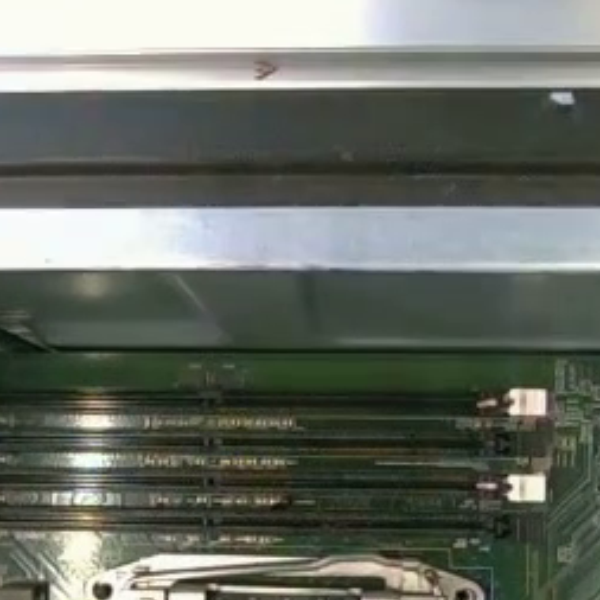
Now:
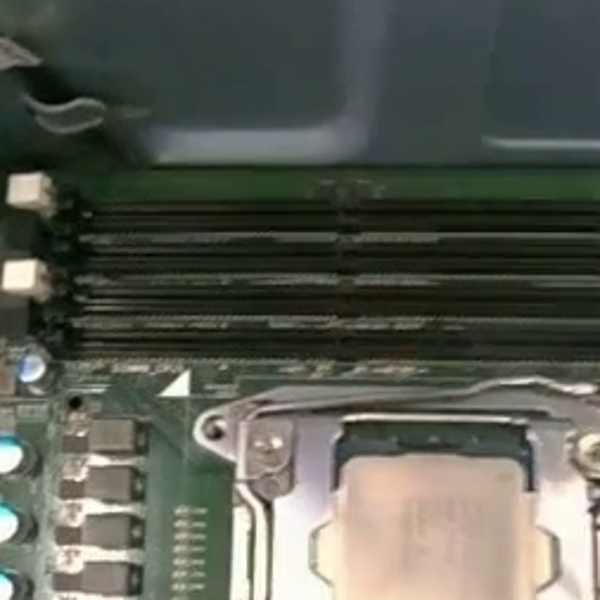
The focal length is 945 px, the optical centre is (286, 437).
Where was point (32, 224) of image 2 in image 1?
out of view
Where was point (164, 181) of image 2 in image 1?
[53, 362]
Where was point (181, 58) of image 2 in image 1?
[47, 310]
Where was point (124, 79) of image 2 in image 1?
[2, 314]
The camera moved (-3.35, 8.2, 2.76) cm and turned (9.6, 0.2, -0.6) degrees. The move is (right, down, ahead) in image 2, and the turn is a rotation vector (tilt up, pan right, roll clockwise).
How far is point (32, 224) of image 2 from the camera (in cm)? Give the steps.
Match in image 1: out of view, so can't triangulate
Estimated depth ≈ 20.1 cm
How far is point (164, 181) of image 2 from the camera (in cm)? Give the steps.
Match in image 1: (53, 362)
Lens distortion: small
With the camera's turn undone = (53, 362) rotated by (-9.6, -0.2, 0.6) degrees = (49, 518)
Disparity in y = 518 - 181 = 337 px
Pixels from centre = 518 - 437 = 81 px
Depth = (focal length × move down - pixels from centre × move ahead) / disparity = (945 × 8.2 - 81 × 2.76) / 337 = (7749 - 223.56) / 337 = 7525.44 / 337 = 22.3 cm
